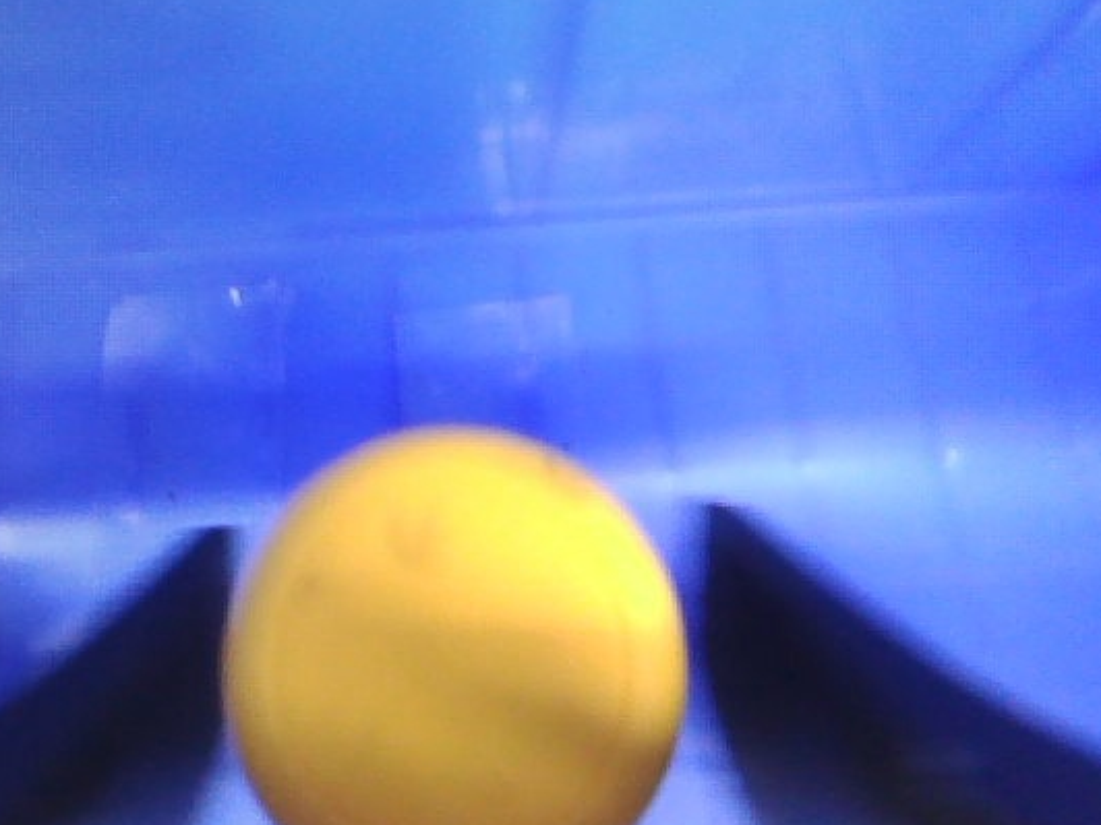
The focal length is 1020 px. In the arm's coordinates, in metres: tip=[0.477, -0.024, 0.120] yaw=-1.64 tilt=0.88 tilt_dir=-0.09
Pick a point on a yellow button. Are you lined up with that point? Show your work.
Yellow button: at (458, 639)
Spot straight below the gripper: (472, 592)
Error right in the picture ≈ -0.002 m
Error up in the picture ≈ -0.011 m
Picture right, in the arm's axes = (cos(yaw), sin(yaw)) = (cos(-1.64), sin(-1.64)) = (-0.069, -0.998)
Picture up, in the arm's axes = (-sin(yaw), cos(yaw)) = (0.998, -0.069)
Move = error right * picture right + error up * picture up = -0.002 * (-0.069, -0.998) + (-0.011) * (0.998, -0.069) = (-0.011, 0.003) m
Goal = tip + move = (0.477, -0.024) + (-0.011, 0.003) = (0.466, -0.021) m
Length of the move = sqrt((-0.011)^2 + 0.003^2) = 0.011 m
Lined up (within 0.02 m)? 0.011 < 0.02, so yes
